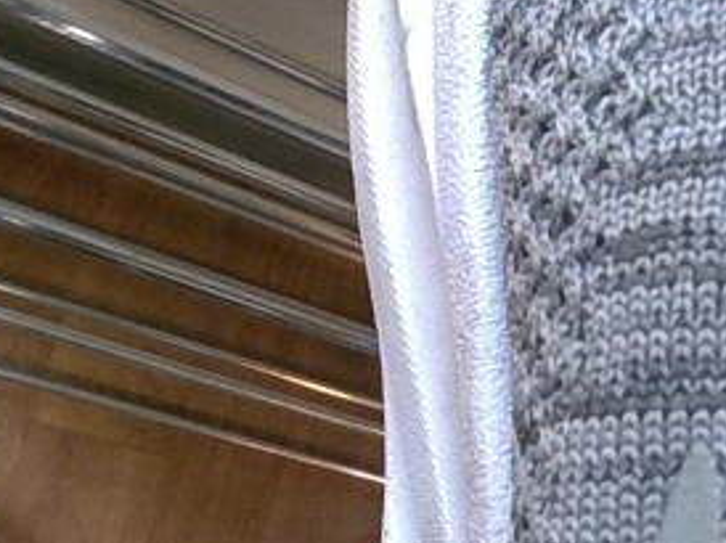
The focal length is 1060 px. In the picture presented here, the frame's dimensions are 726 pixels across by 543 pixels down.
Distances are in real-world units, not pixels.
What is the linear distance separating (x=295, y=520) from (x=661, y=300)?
0.706 metres

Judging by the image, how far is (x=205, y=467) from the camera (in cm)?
73.2

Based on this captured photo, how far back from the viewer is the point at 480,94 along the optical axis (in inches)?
3.81

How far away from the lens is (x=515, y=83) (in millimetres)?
92

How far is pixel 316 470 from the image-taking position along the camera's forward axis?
2.519 ft

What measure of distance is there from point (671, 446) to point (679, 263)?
13 millimetres

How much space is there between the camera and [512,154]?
0.090 m

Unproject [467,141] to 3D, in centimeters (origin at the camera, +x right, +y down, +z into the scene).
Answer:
(1.0, -1.2, 9.6)

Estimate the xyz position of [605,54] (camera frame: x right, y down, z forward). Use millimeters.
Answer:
(19, -17, 84)

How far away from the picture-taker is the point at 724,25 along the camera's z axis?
0.078 metres

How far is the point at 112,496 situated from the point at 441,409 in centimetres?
64.3

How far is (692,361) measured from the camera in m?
0.072

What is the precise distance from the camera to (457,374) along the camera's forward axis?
9.4 cm

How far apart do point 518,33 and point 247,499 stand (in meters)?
0.680

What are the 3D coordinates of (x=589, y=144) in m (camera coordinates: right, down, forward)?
(0.018, -0.010, 0.082)

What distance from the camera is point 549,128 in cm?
8.7

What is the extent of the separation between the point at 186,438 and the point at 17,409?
0.370 ft
